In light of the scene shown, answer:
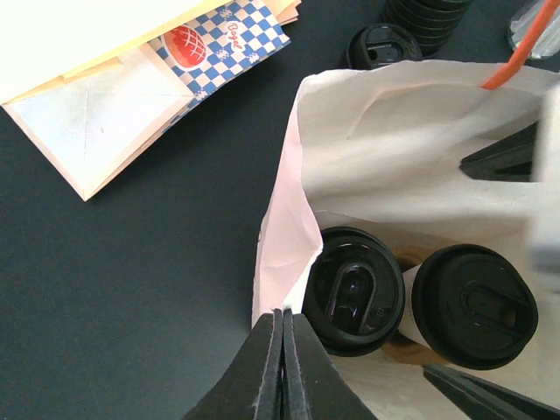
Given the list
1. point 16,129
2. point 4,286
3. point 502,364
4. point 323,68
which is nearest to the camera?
point 502,364

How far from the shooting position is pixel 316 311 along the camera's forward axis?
0.680 feet

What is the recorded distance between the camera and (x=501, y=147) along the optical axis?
14.2 cm

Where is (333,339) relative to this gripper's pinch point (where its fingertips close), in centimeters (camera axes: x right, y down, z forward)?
(3.2, 4.5, 11.4)

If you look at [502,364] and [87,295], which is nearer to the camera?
[502,364]

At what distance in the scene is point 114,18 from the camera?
30.6 centimetres

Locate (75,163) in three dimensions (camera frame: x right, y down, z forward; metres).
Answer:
(-0.199, -0.048, 0.329)

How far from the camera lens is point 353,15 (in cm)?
43.0

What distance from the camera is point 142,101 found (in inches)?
12.83

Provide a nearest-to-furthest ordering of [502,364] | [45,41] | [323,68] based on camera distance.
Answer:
[502,364], [45,41], [323,68]

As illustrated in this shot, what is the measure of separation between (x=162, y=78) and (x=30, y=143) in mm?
154

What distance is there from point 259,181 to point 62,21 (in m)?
0.226

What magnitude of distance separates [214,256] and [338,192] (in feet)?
0.545

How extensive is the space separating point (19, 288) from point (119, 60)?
0.765 ft

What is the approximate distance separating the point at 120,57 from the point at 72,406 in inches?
12.76

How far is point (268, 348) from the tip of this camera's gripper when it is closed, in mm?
28

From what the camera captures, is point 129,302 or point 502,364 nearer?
point 502,364

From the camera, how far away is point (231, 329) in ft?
1.093

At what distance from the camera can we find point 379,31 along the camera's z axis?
0.368 m

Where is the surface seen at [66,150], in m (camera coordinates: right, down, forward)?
(-0.209, -0.060, 0.329)

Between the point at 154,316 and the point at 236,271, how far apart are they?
0.290 ft

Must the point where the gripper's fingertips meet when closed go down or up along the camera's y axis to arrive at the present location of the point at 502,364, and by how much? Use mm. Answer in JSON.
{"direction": "down", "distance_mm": 57}

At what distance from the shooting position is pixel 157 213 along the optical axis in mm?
347

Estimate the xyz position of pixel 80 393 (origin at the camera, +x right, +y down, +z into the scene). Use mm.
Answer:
(-180, 163, 304)

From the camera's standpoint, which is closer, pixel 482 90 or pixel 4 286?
pixel 482 90

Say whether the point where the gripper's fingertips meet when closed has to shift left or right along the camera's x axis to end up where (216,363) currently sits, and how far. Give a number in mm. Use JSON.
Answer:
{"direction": "left", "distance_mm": 62}

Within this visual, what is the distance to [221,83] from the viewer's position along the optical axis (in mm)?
343
